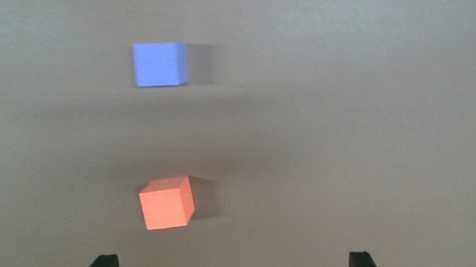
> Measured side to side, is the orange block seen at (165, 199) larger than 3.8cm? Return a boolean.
true
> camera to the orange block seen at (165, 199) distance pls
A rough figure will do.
Roughly 58cm from the viewpoint.
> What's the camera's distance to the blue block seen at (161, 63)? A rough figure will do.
Roughly 54cm from the viewpoint.
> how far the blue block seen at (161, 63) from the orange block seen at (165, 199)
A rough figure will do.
Roughly 20cm.
